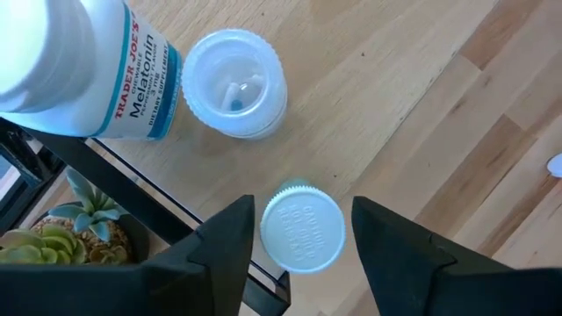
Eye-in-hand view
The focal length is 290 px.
Q1. What's the straight distance from the melatonin bottle located at <79, 61> over to the white-capped bottle located at <302, 229> in mm? Digits only.
A1. 79

Q2. What is the distance between the camera and the melatonin bottle located at <79, 61> in mm? Digits only.
A2. 77

Q3. Find the true width of the white-capped bottle located at <302, 229>. Use mm. Digits only.
A3. 26

